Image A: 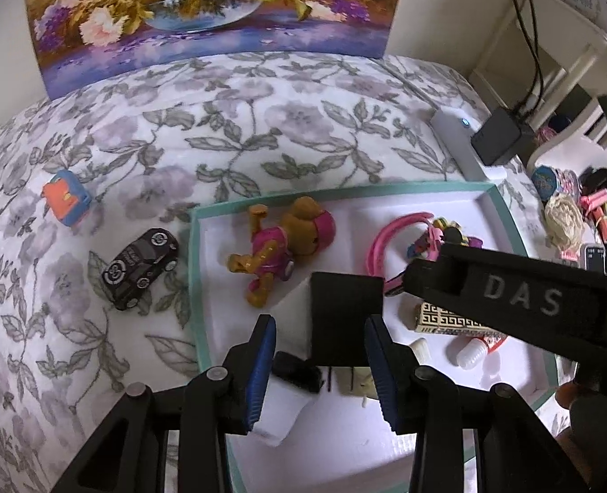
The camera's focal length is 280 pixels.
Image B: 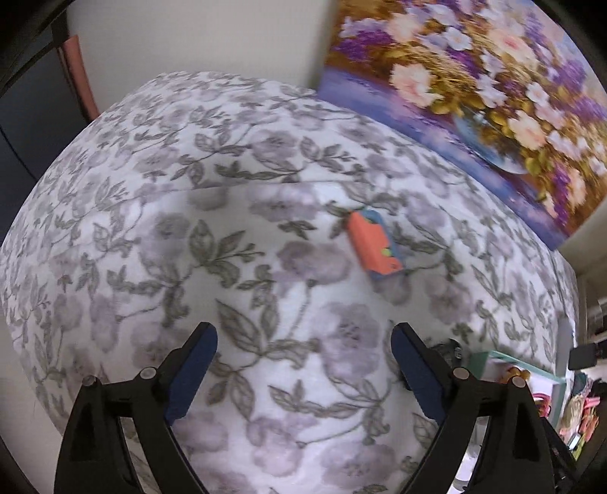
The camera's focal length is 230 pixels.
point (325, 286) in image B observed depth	22 cm.
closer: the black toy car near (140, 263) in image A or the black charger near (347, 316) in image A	The black charger.
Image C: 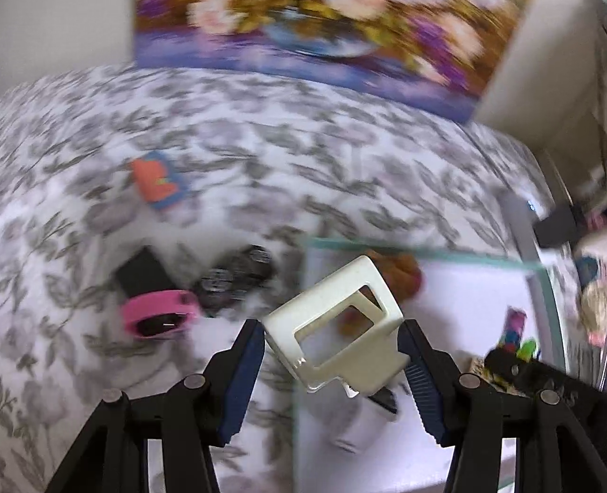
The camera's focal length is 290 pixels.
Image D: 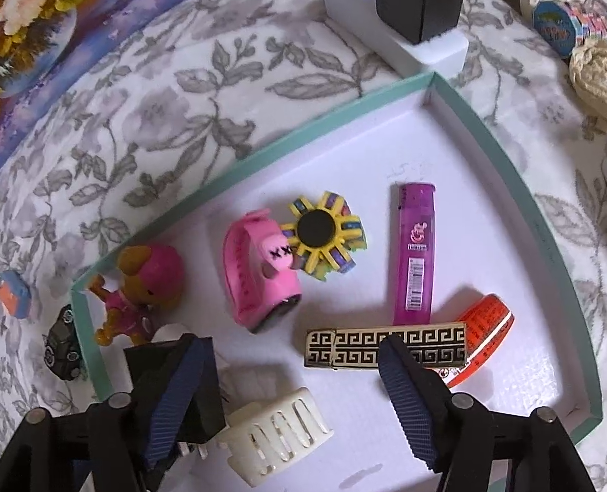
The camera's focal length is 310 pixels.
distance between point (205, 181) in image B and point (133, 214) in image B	10 cm.
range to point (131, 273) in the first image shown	17 cm.
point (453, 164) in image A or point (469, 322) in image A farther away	Point (453, 164) in image A.
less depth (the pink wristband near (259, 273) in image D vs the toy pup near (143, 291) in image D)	The pink wristband.
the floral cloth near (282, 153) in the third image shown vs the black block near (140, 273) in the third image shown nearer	The black block.
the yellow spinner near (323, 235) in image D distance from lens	14 cm.
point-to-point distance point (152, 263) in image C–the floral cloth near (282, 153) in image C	18 cm.
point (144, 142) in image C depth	28 cm.
